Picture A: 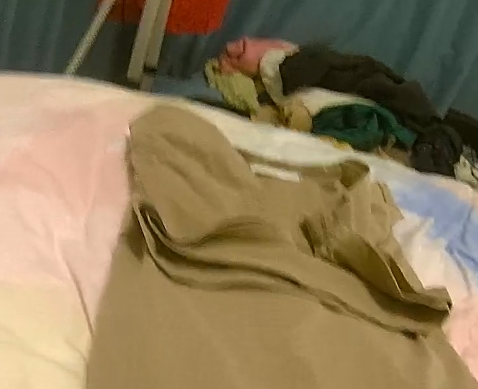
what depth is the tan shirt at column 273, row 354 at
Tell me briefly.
26.9cm from the camera.

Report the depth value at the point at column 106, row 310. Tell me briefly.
The depth is 26.6cm.

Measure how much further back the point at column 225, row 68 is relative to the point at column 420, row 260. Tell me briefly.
About 99.5cm further away.

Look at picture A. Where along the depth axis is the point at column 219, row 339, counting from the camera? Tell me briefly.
Around 26.6cm.

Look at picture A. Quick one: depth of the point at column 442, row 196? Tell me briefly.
Roughly 59.6cm.

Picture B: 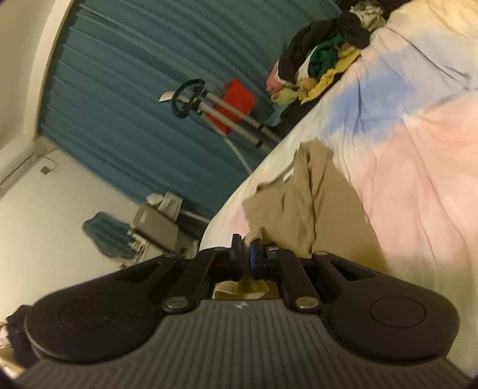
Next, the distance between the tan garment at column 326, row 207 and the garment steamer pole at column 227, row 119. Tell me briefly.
roughly 87.2cm

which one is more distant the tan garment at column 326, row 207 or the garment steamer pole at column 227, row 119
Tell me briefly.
The garment steamer pole.

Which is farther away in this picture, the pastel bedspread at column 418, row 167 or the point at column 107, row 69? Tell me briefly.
Probably the point at column 107, row 69.

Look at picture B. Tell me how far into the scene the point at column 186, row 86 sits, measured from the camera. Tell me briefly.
Somewhere near 119.2cm.

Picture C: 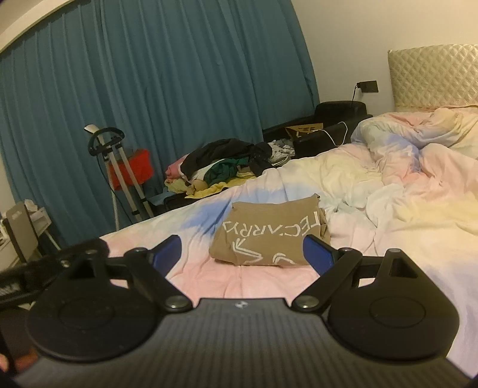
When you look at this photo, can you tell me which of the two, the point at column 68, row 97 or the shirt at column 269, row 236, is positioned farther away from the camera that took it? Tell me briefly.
The point at column 68, row 97 sits farther back.

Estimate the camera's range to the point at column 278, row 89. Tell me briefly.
Roughly 184.2cm.

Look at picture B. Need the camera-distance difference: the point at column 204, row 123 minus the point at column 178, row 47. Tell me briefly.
Close to 37.4cm.

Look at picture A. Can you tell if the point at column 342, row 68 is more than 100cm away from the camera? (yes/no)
Yes.

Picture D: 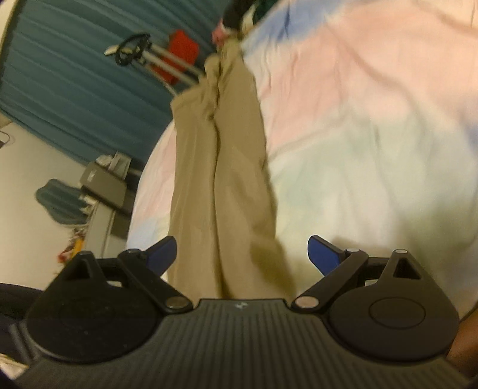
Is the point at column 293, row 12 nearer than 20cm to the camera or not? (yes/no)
No.

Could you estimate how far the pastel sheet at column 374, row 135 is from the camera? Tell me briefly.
17.6cm.

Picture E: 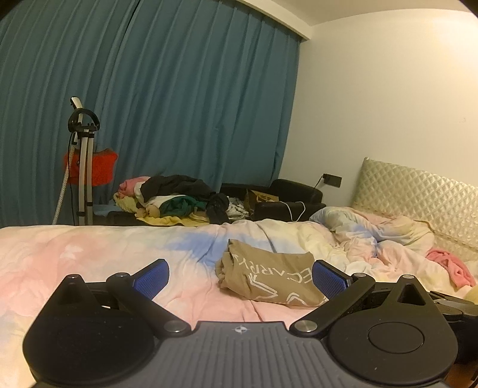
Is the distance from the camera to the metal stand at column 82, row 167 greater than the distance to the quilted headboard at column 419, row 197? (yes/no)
No.

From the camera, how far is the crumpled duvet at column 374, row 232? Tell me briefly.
88.4cm or so.

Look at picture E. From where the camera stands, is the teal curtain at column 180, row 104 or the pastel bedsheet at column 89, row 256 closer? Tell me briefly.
Going with the pastel bedsheet.

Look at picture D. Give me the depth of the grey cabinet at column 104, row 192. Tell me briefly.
Roughly 127.1cm.

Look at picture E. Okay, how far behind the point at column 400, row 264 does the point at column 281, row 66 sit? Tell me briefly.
by 129.9cm

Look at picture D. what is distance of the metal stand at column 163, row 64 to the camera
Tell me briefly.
It's 97.3cm away.

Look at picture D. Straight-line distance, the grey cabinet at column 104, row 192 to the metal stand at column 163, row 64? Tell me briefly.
They're about 88.8cm apart.

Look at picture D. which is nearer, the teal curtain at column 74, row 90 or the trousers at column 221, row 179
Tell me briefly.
I'd say the trousers.

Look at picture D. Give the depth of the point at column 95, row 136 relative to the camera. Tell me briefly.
Depth: 172.0cm.

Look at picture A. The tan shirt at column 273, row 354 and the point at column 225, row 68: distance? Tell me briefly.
roughly 126.4cm

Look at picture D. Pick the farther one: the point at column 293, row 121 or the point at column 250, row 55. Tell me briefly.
the point at column 250, row 55

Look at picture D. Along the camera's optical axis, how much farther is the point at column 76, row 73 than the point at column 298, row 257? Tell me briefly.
The gap is 104.6cm.

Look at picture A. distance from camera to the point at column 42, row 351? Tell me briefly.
It's roughly 23.3cm from the lens.

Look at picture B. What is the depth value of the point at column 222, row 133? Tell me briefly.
126.9cm or so.

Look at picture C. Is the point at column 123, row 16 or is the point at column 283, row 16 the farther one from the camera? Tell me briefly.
The point at column 283, row 16 lies farther out.

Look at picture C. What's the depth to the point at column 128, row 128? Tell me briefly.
It's roughly 152.7cm from the lens.

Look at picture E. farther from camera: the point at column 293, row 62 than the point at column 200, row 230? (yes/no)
Yes.

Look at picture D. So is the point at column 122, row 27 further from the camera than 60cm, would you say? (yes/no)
Yes.

